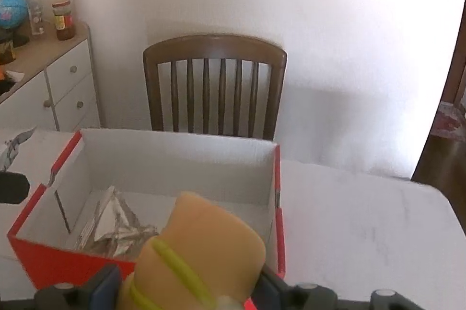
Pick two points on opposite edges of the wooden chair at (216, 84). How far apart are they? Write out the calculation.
True size ≈ 44.5 cm
Endpoints: (145, 78), (282, 90)
Size in the image = √((282 − 145)² + (90 − 78)²) = 138 px
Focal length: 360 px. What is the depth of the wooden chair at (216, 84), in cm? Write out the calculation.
Distance from the camera = focal length × true size ÷ size in the image = 360 × 44.5 ÷ 138 = 116.1 cm
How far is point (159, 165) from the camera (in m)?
0.497
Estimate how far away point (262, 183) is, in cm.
48.7
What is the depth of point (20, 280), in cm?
41.2
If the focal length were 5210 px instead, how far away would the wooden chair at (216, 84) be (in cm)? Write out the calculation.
Distance from the camera = focal length × true size ÷ size in the image = 5210 × 44.5 ÷ 138 = 1680.0 cm
